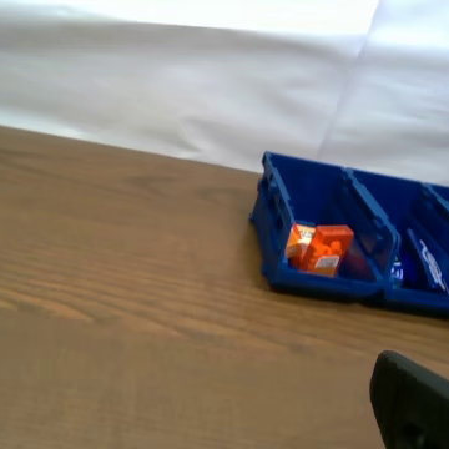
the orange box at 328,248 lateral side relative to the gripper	right
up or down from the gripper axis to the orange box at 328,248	down
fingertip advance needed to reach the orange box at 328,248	268 mm
